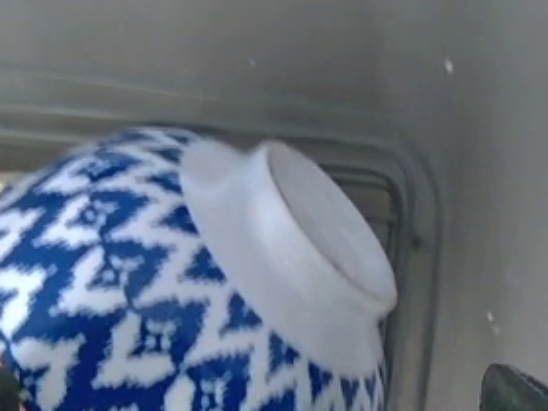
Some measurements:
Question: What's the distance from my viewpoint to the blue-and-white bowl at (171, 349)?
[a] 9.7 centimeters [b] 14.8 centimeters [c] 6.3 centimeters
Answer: b

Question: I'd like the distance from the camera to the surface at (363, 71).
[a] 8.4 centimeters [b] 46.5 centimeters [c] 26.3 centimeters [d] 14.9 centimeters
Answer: c

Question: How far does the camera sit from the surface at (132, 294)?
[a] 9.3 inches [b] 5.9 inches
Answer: b

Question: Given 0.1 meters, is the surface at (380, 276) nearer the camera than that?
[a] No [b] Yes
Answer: a

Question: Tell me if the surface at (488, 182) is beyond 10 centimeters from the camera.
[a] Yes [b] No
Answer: a

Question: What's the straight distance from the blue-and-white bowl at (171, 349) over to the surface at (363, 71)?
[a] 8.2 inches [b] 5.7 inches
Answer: b

